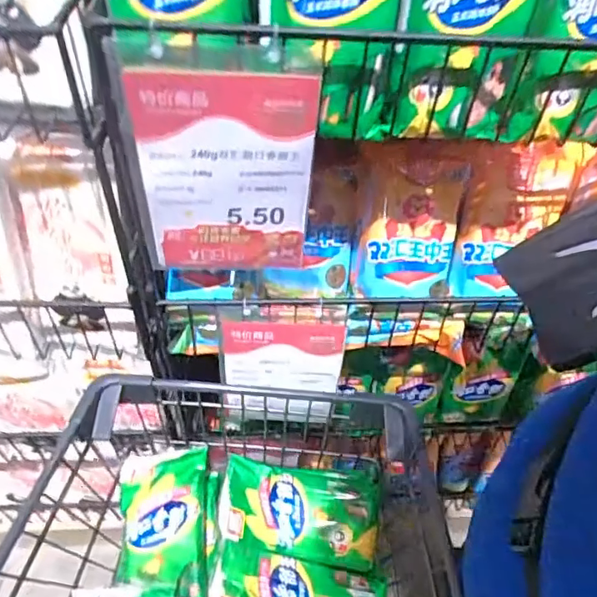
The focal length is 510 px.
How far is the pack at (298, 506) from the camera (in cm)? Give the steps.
Edges: (219, 503), (378, 522)
Physical span: about 19.7 cm
Apparent span = sqrt((378 - 219)^2 + (522 - 503)^2) = 160 px
Depth = focal length * physical span / apparent span = 510 * 19.7 / 160 = 62.8 cm
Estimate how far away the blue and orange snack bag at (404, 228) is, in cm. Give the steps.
Edges: (412, 139), (413, 298)
Physical span: about 17.7 cm
Apparent span = sqrt((413 - 412)^2 + (298 - 139)^2) = 159 px
Depth = focal length * physical span / apparent span = 510 * 17.7 / 159 = 56.8 cm
